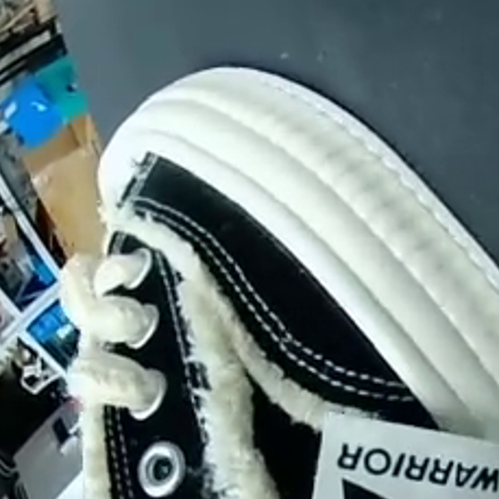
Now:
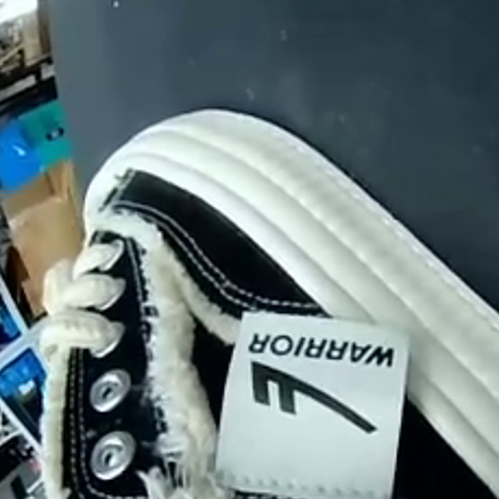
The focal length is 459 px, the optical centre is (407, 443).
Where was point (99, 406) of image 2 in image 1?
[151, 489]
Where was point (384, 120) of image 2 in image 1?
[485, 129]
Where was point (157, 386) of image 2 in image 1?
[220, 478]
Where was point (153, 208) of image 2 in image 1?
[185, 214]
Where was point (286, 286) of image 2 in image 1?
[363, 352]
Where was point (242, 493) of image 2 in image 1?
out of view
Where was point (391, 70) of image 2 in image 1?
[497, 65]
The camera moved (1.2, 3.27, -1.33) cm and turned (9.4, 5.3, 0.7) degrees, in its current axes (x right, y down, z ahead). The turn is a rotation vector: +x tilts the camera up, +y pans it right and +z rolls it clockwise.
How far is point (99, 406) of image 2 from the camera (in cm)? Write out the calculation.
Same point in image 1: (151, 489)
Lens distortion: too large to triangulate
Depth ≈ 8.9 cm
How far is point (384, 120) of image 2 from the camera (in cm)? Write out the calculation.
Same point in image 1: (485, 129)
Lens distortion: too large to triangulate
Depth ≈ 9.0 cm
